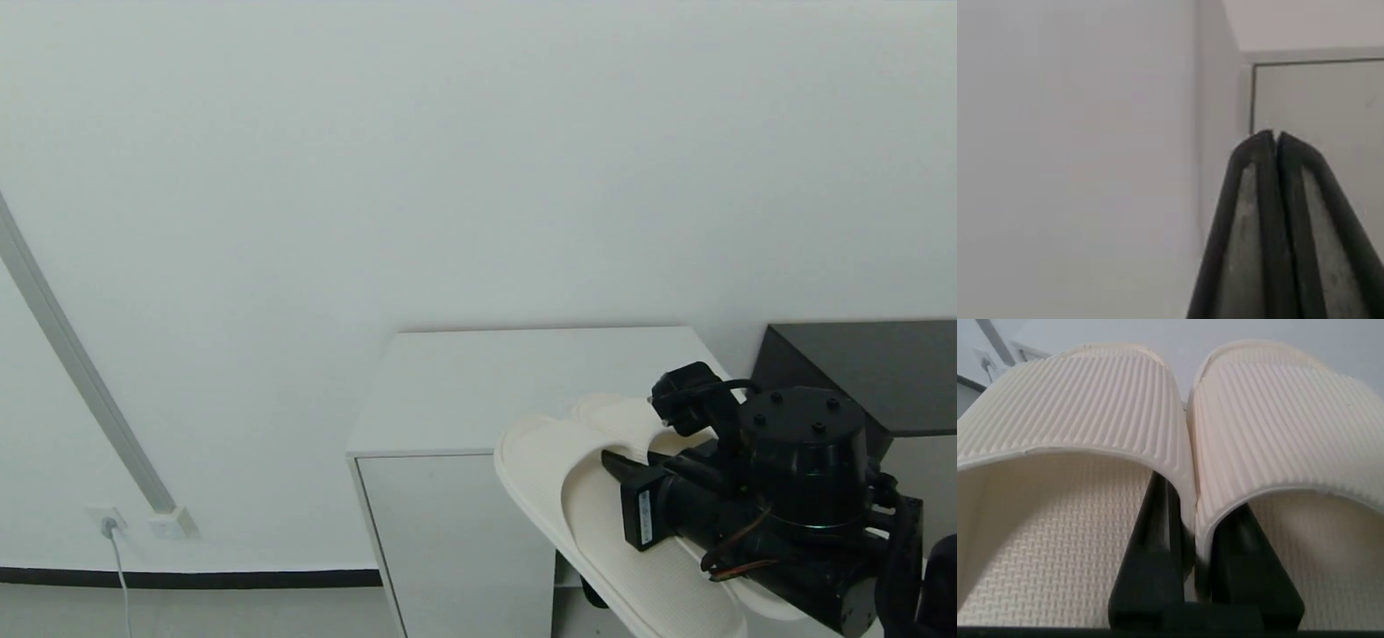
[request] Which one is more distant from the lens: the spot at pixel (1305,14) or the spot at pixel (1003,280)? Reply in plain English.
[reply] Of the spot at pixel (1305,14) and the spot at pixel (1003,280), the more remote from the camera is the spot at pixel (1003,280).
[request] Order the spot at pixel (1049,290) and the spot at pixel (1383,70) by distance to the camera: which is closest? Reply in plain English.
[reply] Comparing the spot at pixel (1049,290) and the spot at pixel (1383,70), the smaller distance from the camera belongs to the spot at pixel (1383,70).
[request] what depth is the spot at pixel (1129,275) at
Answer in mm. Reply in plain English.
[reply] From the lens, the spot at pixel (1129,275) is about 854 mm away.
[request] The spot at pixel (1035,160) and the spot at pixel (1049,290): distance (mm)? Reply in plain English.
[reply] The spot at pixel (1035,160) and the spot at pixel (1049,290) are 216 mm apart.
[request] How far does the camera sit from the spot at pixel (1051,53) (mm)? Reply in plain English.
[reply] Relative to the camera, the spot at pixel (1051,53) sits at a depth of 659 mm.
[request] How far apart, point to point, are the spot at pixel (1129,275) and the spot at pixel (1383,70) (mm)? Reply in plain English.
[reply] The distance of the spot at pixel (1129,275) from the spot at pixel (1383,70) is about 528 mm.
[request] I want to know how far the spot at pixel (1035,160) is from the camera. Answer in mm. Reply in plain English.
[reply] In this image, the depth of the spot at pixel (1035,160) is roughly 733 mm.
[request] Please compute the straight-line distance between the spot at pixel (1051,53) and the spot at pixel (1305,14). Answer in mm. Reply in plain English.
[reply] Measured point to point, the spot at pixel (1051,53) and the spot at pixel (1305,14) are 306 mm apart.
